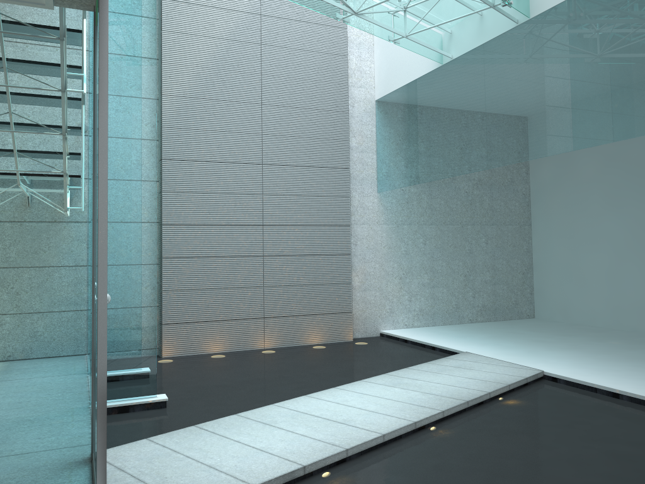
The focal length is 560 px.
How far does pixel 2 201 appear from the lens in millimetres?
4894

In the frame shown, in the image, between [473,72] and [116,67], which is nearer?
[116,67]

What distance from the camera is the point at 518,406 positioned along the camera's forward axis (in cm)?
341

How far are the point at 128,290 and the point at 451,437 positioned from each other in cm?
209

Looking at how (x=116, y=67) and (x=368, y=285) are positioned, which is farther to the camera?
(x=368, y=285)

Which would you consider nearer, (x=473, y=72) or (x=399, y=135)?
(x=473, y=72)

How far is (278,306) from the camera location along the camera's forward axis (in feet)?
18.6

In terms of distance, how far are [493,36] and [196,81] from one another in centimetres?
279

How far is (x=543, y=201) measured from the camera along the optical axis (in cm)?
713

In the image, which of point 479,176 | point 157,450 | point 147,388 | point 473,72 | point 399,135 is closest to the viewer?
point 157,450

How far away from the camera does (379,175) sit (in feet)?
20.9

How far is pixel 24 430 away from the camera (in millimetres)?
2904

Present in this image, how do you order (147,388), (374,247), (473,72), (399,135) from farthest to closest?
1. (374,247)
2. (399,135)
3. (473,72)
4. (147,388)

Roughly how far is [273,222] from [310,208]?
1.43ft

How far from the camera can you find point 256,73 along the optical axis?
5726mm

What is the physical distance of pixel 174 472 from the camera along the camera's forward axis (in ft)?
7.56

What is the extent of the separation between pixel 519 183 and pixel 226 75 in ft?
13.2

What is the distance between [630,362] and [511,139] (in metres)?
1.97

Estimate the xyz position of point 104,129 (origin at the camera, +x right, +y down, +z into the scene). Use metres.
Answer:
(-0.70, -0.30, 1.79)

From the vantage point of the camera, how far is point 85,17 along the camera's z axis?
3.83m

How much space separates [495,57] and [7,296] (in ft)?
15.2

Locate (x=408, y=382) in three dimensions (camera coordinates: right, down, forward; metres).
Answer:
(0.59, 1.09, 3.80)

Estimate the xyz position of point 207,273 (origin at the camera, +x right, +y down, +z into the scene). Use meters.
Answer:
(-1.11, 0.49, 5.41)
